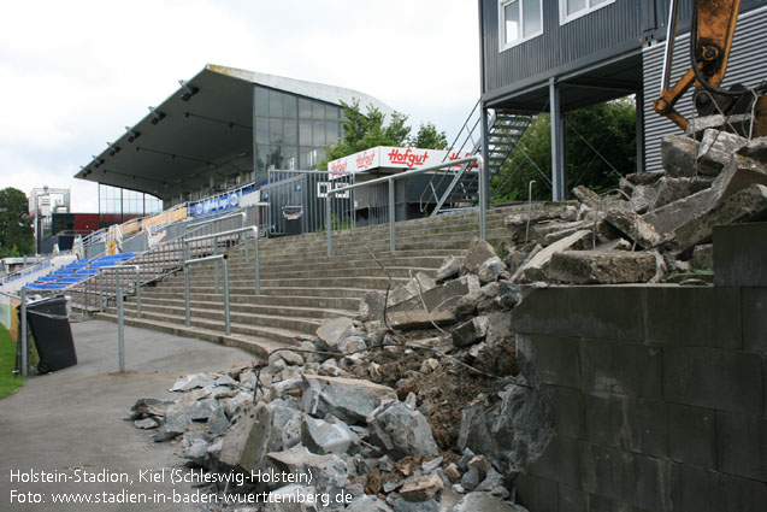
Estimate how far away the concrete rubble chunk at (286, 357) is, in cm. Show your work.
Edges: (268, 357), (304, 359)
Real span: about 37.9 cm
Span in pixels = sqrt((304 - 268)^2 + (359 - 357)^2) = 36 px
Focal length: about 610 px
Depth = focal length * real span / span in pixels = 610 * 37.9 / 36 = 642.2 cm
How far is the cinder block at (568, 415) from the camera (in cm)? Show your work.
Edges: (568, 387), (568, 435)
Real span: about 28.3 cm
Span in pixels = 435 - 387 = 48 px
Depth = focal length * real span / span in pixels = 610 * 28.3 / 48 = 359.6 cm
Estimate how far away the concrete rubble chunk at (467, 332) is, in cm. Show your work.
Edges: (452, 341), (488, 323)
Real span: about 32.0 cm
Span in pixels = sqrt((488 - 452)^2 + (341 - 323)^2) = 40 px
Depth = focal length * real span / span in pixels = 610 * 32.0 / 40 = 488.0 cm
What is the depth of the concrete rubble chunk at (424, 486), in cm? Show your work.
Edges: (399, 495), (443, 481)
Real span: about 28.0 cm
Span in pixels = sqrt((443 - 399)^2 + (495 - 481)^2) = 46 px
Depth = focal length * real span / span in pixels = 610 * 28.0 / 46 = 371.3 cm
